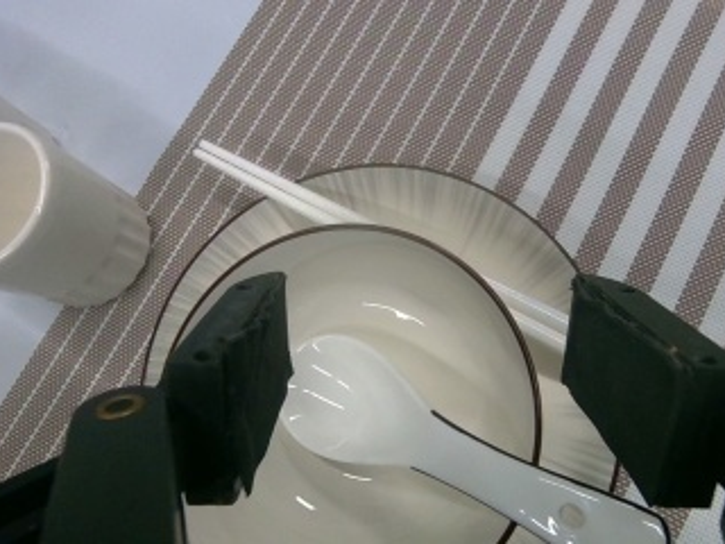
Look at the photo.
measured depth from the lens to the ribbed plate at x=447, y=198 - 20.4 centimeters
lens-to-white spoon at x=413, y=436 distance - 15.7 centimeters
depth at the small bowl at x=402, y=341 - 19.1 centimeters
